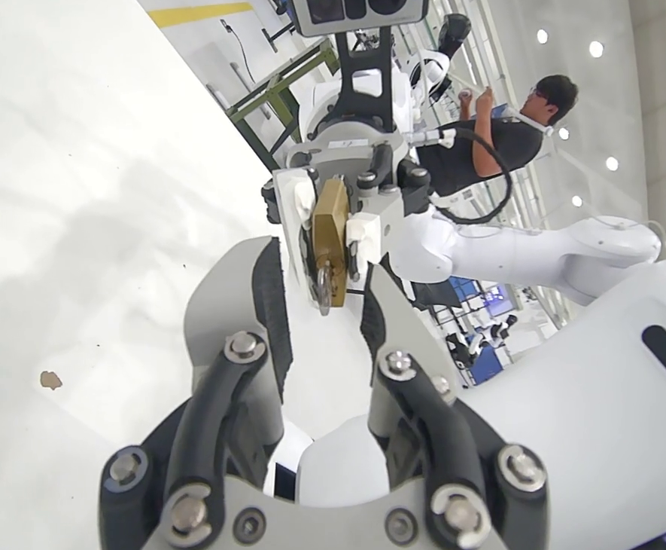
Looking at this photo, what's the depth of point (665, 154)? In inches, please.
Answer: 162.6 inches from the camera.
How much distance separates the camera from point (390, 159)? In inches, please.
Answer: 7.0 inches from the camera.
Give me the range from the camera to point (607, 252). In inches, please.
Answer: I'd say 19.3 inches.
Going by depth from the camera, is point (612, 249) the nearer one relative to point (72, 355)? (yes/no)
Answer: No
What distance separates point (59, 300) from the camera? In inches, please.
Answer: 10.0 inches.
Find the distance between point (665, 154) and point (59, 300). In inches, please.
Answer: Around 234.4 inches, point to point.
